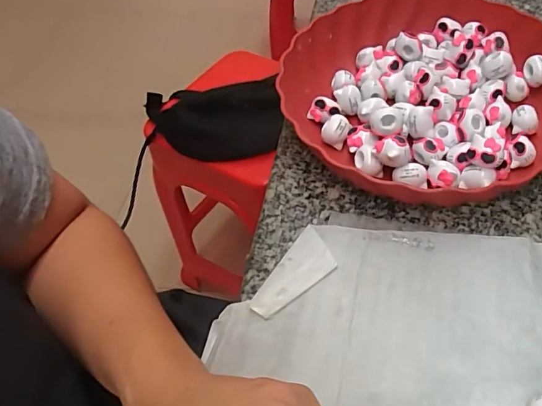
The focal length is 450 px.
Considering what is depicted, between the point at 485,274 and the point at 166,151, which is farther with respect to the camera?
the point at 166,151

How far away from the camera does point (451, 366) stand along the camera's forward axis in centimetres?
24.4

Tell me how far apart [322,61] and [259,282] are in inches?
8.56

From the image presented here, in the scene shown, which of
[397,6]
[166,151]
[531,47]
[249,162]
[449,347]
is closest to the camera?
[449,347]

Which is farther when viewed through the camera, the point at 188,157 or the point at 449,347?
the point at 188,157

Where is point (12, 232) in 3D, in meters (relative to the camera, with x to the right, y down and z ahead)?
(-0.143, 0.018, 0.290)

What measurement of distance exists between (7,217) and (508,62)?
0.379 m

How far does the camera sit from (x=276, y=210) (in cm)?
34.8

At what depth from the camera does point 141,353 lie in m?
0.236

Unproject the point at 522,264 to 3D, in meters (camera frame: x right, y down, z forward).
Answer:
(0.167, 0.041, 0.274)

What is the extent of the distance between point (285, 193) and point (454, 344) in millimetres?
171

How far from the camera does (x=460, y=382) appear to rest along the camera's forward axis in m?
0.238

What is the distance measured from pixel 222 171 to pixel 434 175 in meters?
0.480

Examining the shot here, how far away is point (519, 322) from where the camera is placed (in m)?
0.254

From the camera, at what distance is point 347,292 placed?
0.289m

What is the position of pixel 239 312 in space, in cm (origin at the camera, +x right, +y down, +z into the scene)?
(-1.9, 7.1, 29.8)

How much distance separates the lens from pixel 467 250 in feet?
0.947

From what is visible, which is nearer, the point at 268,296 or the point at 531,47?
the point at 268,296

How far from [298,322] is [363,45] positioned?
0.277 m

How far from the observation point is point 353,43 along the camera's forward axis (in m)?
0.429

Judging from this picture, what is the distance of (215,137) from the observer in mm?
777

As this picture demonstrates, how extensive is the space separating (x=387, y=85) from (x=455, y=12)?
10.9cm

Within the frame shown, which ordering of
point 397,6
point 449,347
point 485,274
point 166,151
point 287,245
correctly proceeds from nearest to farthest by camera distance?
point 449,347
point 485,274
point 287,245
point 397,6
point 166,151
